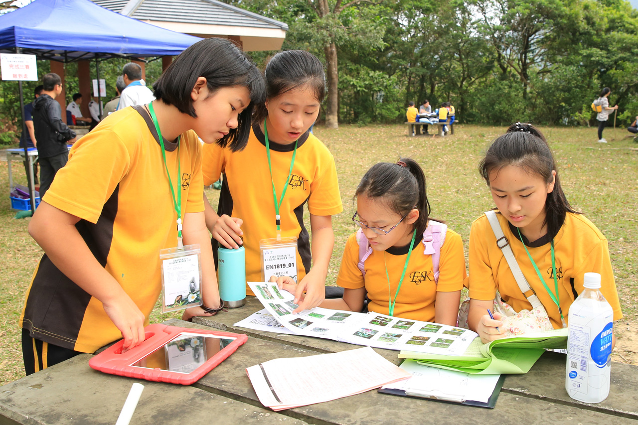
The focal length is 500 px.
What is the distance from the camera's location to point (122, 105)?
6586 millimetres

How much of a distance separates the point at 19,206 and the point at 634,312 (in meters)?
7.34

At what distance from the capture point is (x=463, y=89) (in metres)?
24.1

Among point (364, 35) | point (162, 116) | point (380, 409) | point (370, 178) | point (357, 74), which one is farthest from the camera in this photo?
point (357, 74)

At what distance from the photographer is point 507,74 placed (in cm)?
2328

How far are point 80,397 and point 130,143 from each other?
72 cm

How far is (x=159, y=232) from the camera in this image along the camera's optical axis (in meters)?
1.66

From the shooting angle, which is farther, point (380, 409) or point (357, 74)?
point (357, 74)

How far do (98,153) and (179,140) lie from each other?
39cm

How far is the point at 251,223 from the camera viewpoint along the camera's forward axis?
221 cm

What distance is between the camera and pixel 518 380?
138 centimetres

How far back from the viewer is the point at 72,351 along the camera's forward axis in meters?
1.60

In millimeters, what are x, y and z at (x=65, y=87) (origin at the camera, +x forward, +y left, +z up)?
(13766, 6958, 3414)

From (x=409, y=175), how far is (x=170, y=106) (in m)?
1.02

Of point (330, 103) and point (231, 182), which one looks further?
point (330, 103)

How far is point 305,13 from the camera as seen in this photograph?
20.7 meters

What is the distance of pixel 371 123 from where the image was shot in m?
22.9

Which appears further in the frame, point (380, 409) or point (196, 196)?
point (196, 196)

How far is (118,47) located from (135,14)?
5.04 m

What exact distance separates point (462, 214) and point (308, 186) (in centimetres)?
454

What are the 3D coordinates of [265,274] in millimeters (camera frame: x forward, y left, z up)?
(2064, 220, -256)

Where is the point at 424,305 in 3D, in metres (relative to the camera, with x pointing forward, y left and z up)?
(2.19, -0.46, -0.41)

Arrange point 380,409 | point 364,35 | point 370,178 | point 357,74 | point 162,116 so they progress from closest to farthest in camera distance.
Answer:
point 380,409, point 162,116, point 370,178, point 364,35, point 357,74
